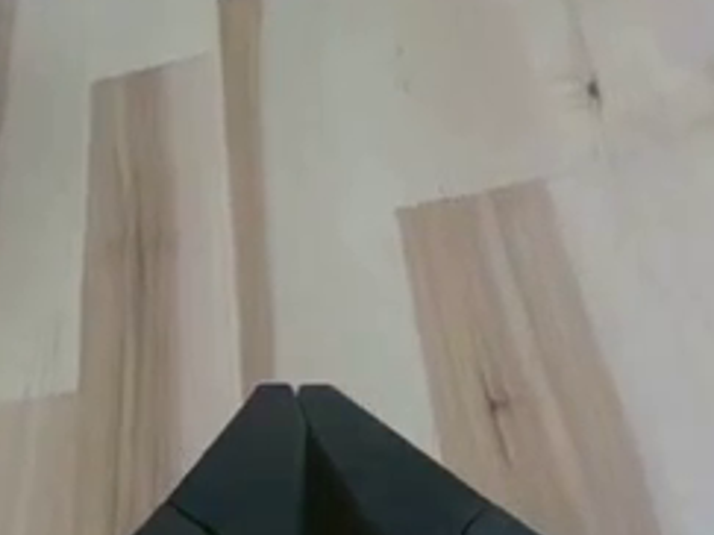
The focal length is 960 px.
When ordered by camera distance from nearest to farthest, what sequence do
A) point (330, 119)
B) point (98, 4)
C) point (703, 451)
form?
point (703, 451)
point (330, 119)
point (98, 4)

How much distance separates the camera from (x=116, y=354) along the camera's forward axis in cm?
24.2

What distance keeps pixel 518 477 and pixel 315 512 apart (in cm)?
12.9

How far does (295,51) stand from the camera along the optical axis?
29.1cm

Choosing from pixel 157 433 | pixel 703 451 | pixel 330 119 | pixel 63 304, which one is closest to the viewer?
pixel 703 451

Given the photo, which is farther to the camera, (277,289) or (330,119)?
(330,119)

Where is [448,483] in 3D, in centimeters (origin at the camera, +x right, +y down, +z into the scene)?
(0.7, 1.8, 8.2)

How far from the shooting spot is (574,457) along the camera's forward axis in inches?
8.30

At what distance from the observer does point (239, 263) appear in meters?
0.25

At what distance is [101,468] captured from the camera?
22.5cm

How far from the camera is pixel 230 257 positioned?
0.829 ft

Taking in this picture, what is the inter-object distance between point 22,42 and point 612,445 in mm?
231

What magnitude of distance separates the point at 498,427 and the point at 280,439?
13.5 cm

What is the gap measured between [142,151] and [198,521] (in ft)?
0.73

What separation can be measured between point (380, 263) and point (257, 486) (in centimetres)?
16.9

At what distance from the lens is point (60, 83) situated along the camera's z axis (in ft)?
0.99

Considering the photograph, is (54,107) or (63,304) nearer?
(63,304)

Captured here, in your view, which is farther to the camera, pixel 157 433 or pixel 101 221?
pixel 101 221

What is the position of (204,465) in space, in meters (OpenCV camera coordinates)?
(-0.013, 0.017, 0.081)

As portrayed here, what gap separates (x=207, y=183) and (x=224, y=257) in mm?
27

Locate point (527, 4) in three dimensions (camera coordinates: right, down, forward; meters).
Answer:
(0.048, -0.076, 0.285)

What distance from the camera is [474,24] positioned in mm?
284

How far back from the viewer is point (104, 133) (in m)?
0.29
